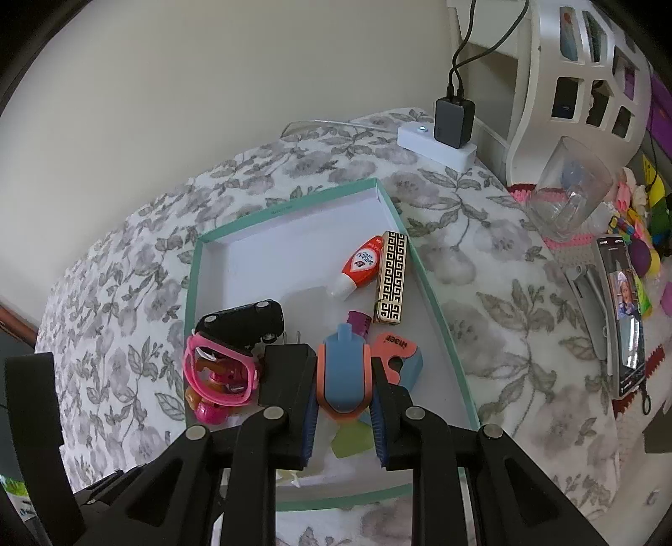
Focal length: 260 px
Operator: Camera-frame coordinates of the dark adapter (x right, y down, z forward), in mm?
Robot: (140, -224, 239)
